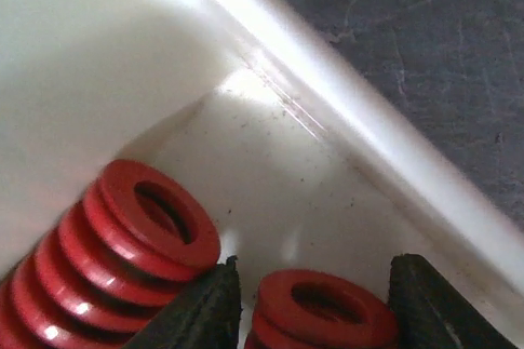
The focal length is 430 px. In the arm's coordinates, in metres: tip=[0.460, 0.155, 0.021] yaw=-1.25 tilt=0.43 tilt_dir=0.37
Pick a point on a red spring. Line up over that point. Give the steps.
Red spring: at (321, 340)
Where the gripper would land: (299, 291)
Offset right in the picture ≈ 0.005 m
Offset up in the picture ≈ -0.003 m
Picture right, in the arm's axes = (cos(yaw), sin(yaw)) = (cos(-1.25), sin(-1.25)) = (0.315, -0.949)
Picture up, in the arm's axes = (-sin(yaw), cos(yaw)) = (0.949, 0.315)
Move = offset right * picture right + offset up * picture up = 0.005 * (0.315, -0.949) + (-0.003) * (0.949, 0.315) = (-0.001, -0.006) m
Target = tip + move = (0.460, 0.155) + (-0.001, -0.006) = (0.459, 0.149) m
Length of the move = sqrt((-0.001)^2 + (-0.006)^2) = 0.006 m
Lined up before the move (within 0.02 m)? 0.006 < 0.02, so yes
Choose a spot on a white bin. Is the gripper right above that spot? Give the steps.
White bin: at (117, 36)
Where the gripper would land: (299, 291)
Offset right in the picture ≈ -0.046 m
Offset up in the picture ≈ 0.059 m
Picture right, in the arm's axes = (cos(yaw), sin(yaw)) = (cos(-1.25), sin(-1.25)) = (0.315, -0.949)
Picture up, in the arm's axes = (-sin(yaw), cos(yaw)) = (0.949, 0.315)
Move = offset right * picture right + offset up * picture up = -0.046 * (0.315, -0.949) + 0.059 * (0.949, 0.315) = (0.042, 0.062) m
Target = tip + move = (0.460, 0.155) + (0.042, 0.062) = (0.502, 0.217) m
Length of the move = sqrt(0.042^2 + 0.062^2) = 0.075 m
Lined up (within 0.02 m)? 0.075 >= 0.02, so no
